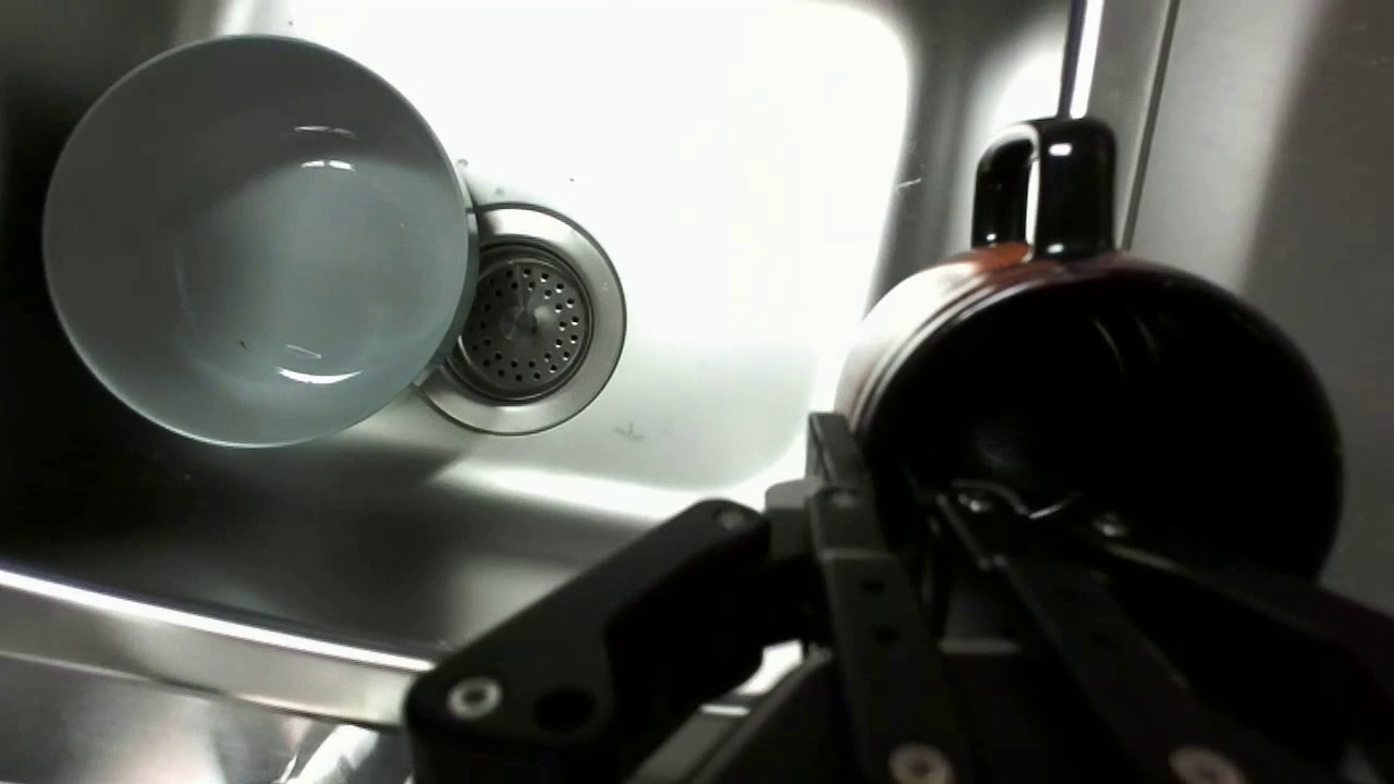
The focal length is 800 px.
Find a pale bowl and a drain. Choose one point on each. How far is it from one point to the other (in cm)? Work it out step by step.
Pale bowl: at (255, 239), depth ≈ 39.7 cm
Drain: at (526, 321), depth ≈ 39.8 cm
Gap across the image ≈ 14.1 cm
Depth gap = 39.8 - 39.7 = 0.1 cm
Total distance = sqrt(gap across the image^2 + depth gap^2) = sqrt(14.1^2 + 0.1^2) = 14.1 cm
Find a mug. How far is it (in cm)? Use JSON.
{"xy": [1153, 403], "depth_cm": 17.8}
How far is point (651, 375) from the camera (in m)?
0.40
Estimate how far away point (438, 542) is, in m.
0.38
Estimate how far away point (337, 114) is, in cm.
38.4
